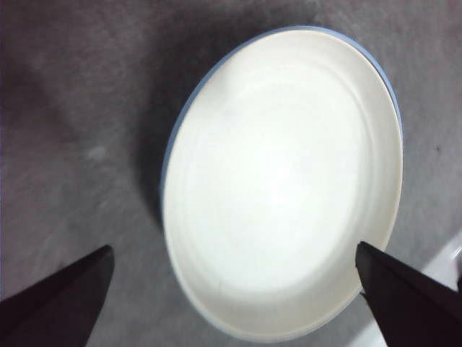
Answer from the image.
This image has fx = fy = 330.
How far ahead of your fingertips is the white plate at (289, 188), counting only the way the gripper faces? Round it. 12 centimetres
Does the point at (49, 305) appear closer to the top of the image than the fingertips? No
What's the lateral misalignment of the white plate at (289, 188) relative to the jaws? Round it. Right 4 centimetres
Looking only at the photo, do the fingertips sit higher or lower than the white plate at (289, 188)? Lower
